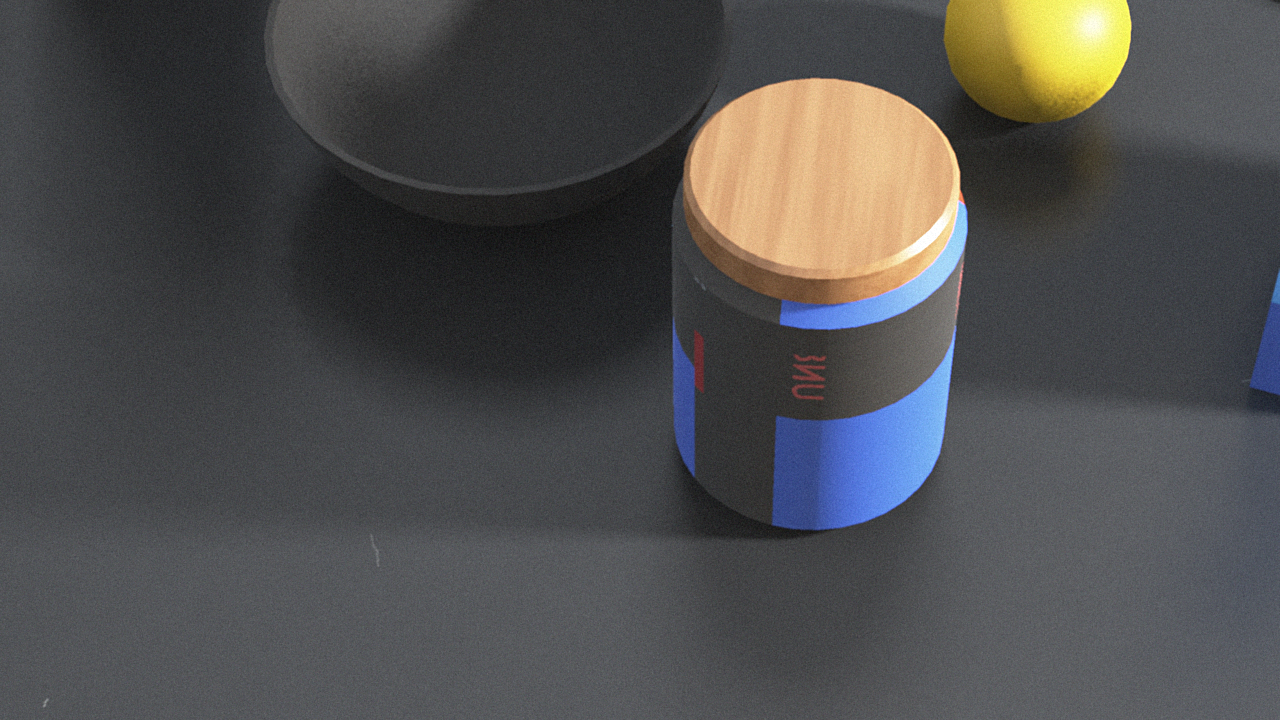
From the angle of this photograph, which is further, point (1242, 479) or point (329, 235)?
point (329, 235)

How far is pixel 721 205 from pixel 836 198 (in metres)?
0.034

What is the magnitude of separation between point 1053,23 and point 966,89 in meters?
0.045

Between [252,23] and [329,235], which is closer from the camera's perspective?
[329,235]

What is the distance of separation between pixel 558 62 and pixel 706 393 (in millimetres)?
214

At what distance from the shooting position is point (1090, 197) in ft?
3.094

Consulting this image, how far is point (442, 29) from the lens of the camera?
3.242 ft

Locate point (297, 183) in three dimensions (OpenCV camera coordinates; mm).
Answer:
(-124, -64, 954)

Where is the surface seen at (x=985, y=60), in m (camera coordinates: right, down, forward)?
(0.122, -0.106, 0.932)

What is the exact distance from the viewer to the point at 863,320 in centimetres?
76.8

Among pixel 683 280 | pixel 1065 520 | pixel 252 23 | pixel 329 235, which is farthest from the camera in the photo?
pixel 252 23

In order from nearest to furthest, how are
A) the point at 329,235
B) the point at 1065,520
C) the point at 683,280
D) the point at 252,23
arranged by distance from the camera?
the point at 683,280, the point at 1065,520, the point at 329,235, the point at 252,23

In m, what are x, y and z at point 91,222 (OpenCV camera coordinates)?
(-0.196, -0.049, 0.943)

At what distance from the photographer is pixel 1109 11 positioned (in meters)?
0.930

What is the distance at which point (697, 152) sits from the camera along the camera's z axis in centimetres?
78.6

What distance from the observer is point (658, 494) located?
862 millimetres

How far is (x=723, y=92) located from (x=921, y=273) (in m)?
0.224

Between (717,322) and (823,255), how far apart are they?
0.144 feet

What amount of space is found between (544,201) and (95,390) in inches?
6.53

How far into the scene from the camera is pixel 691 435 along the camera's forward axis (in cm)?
84.4

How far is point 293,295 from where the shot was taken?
0.920m

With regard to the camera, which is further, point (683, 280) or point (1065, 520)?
point (1065, 520)

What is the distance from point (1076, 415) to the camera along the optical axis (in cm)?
88.0
